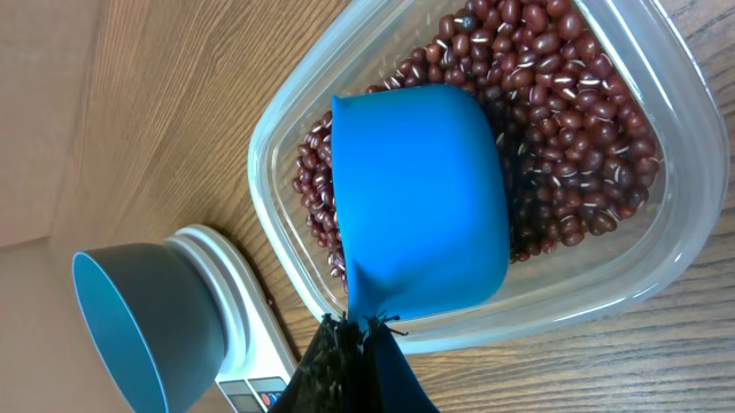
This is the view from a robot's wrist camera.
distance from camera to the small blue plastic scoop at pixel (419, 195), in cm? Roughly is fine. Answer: 11 centimetres
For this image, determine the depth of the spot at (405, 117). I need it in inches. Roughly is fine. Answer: 5 inches
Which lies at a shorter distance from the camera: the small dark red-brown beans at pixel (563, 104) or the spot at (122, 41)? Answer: the small dark red-brown beans at pixel (563, 104)
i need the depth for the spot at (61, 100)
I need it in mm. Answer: 493 millimetres
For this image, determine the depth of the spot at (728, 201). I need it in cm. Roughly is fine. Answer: 13 centimetres
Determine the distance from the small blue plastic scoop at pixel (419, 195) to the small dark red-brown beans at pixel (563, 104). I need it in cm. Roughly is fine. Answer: 6 centimetres
